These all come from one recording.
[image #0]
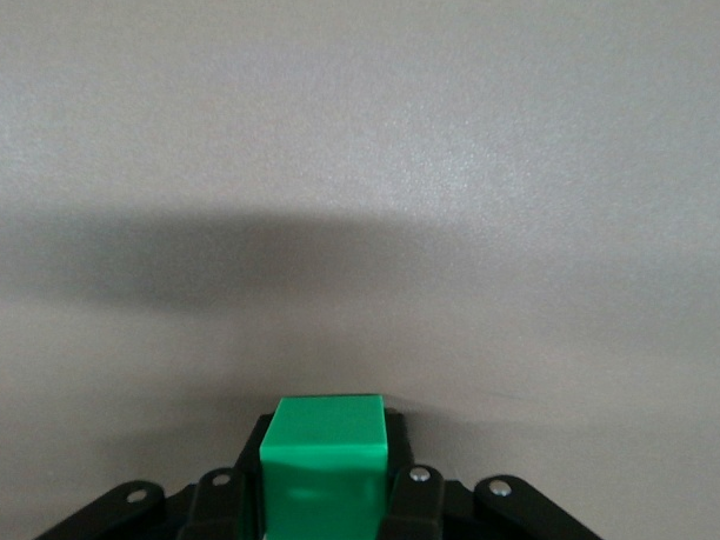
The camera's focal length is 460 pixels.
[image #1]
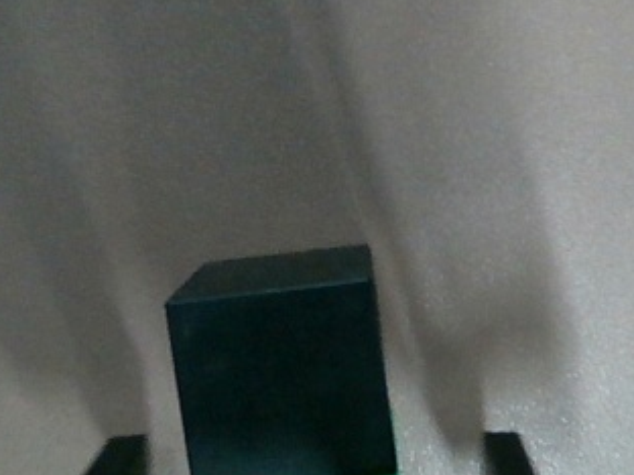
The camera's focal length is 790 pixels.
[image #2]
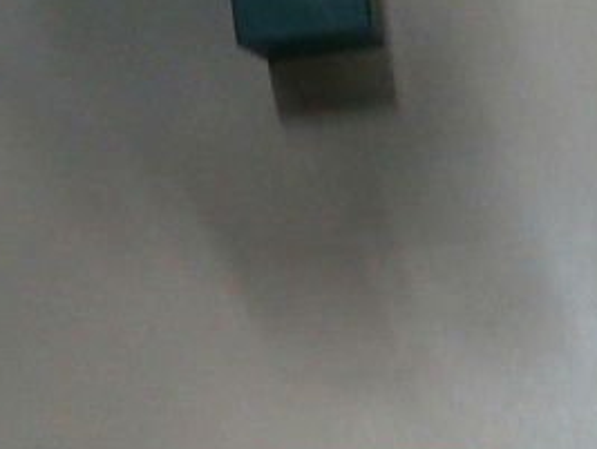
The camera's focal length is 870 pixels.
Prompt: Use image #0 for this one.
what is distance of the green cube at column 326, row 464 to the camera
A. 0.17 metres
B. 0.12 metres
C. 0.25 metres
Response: B.

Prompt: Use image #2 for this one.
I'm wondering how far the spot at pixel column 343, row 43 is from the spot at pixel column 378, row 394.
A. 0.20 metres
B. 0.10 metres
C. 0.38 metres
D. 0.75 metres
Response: B.

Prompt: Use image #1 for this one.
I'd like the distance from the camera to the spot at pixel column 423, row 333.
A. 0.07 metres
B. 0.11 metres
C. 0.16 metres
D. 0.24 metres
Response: C.

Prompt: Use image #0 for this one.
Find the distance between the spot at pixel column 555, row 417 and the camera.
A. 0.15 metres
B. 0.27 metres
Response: A.

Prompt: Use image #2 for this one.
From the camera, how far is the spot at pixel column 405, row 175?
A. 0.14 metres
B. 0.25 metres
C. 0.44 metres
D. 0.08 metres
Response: B.

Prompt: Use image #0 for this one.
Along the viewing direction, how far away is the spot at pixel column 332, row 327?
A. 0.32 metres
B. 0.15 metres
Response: B.

